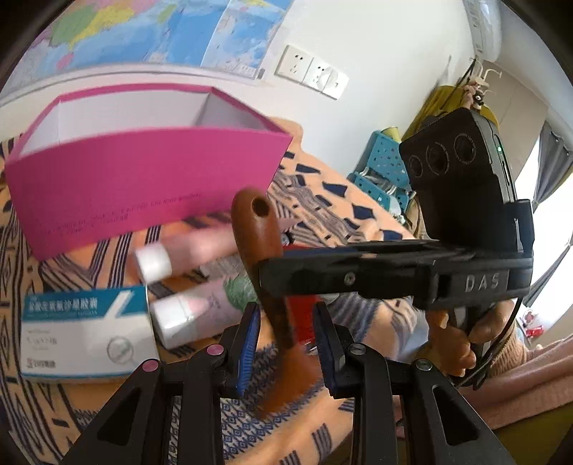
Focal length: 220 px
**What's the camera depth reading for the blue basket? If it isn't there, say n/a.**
82.3 cm

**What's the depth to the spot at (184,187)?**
18.7 cm

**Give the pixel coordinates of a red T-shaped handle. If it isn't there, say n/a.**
n/a

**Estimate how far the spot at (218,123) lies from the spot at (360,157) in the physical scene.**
73.2 cm

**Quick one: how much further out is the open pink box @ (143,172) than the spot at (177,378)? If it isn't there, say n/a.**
7.9 cm

